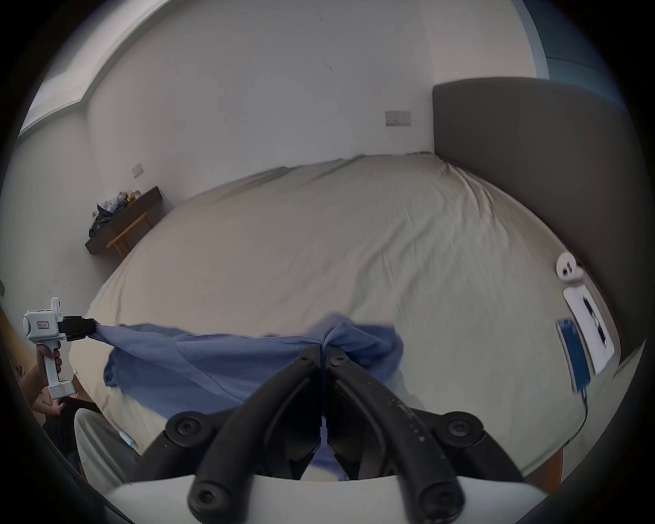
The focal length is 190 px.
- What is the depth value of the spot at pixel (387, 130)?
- 1042 mm
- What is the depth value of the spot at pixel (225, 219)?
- 715 mm
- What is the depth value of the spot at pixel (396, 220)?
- 495 mm
